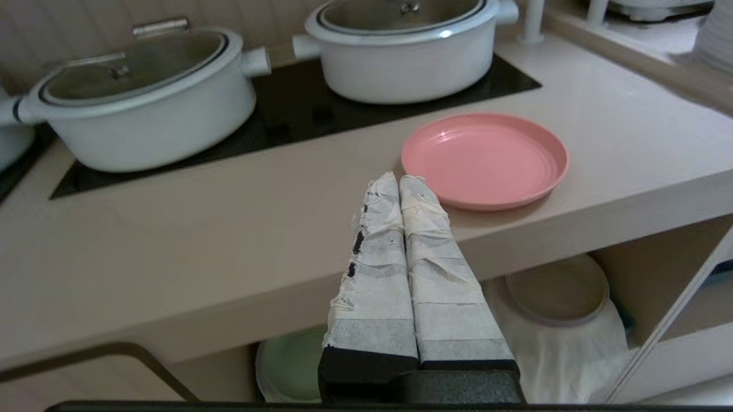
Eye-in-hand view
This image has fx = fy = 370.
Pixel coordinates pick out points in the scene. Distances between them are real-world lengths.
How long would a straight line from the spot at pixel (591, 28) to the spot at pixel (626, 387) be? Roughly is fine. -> 0.83 m
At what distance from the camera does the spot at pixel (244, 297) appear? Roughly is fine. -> 0.38 m
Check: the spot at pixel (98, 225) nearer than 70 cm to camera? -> yep
